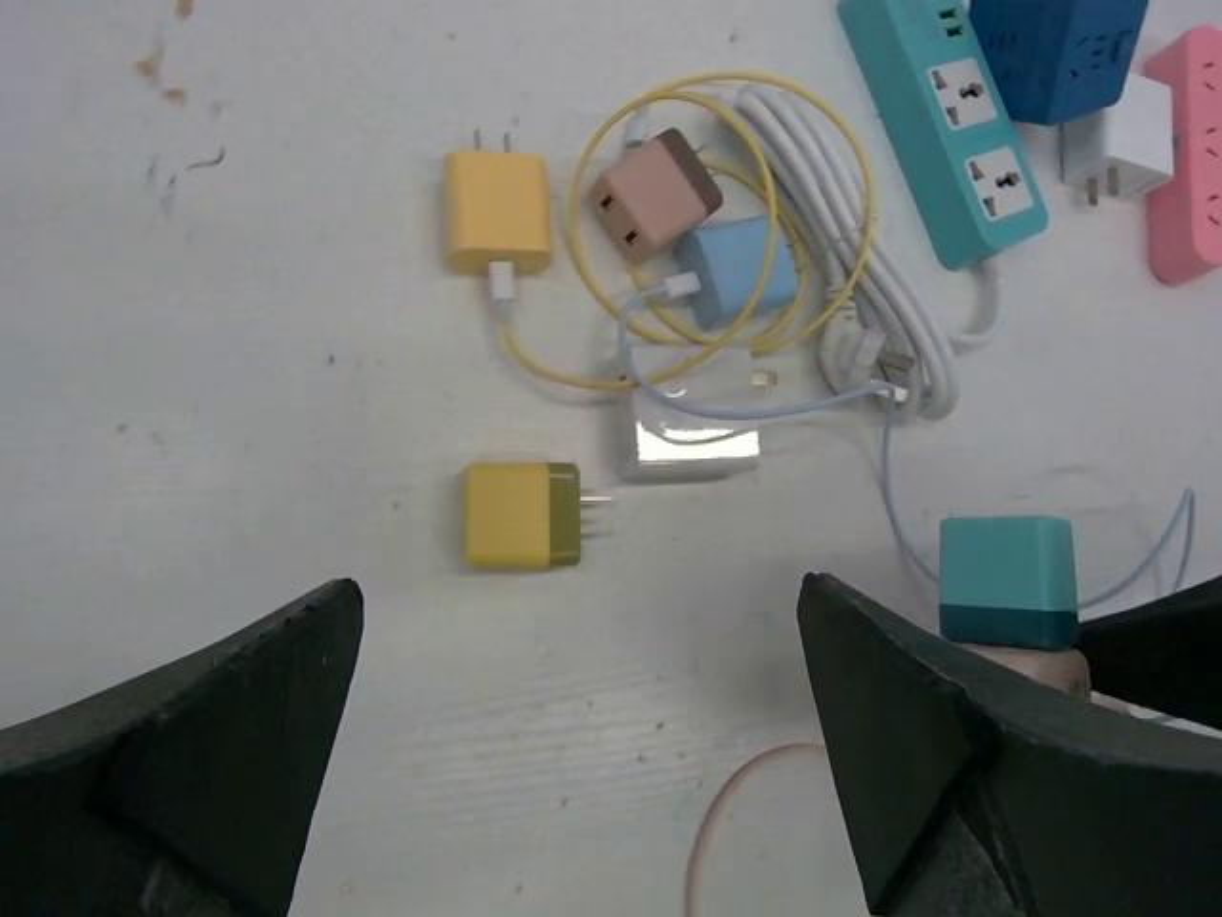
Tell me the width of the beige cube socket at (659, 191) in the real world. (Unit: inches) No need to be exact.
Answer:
2 in
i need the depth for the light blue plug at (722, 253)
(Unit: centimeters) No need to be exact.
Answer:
32 cm
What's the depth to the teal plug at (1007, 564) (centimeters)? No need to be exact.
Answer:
26 cm
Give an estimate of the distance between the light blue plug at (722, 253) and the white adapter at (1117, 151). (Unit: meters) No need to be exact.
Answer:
0.25 m
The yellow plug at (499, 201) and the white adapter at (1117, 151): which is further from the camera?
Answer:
the white adapter
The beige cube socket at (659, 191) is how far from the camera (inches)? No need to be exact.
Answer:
12 in
